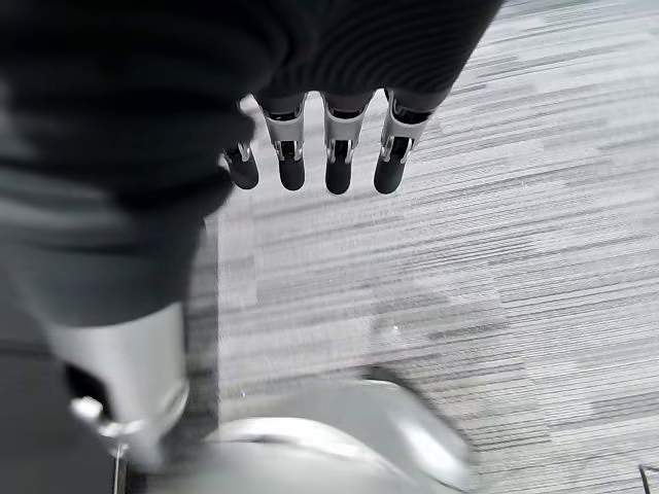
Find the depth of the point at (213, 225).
The depth is 74.1 centimeters.
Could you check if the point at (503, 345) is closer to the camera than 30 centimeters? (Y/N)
N
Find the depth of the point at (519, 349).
About 54.1 centimeters from the camera.
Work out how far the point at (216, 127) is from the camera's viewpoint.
6.1 centimeters or so.
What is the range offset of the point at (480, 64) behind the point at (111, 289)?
The point at (480, 64) is farther by 70.3 centimeters.
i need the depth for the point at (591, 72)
That's 70.9 centimeters.
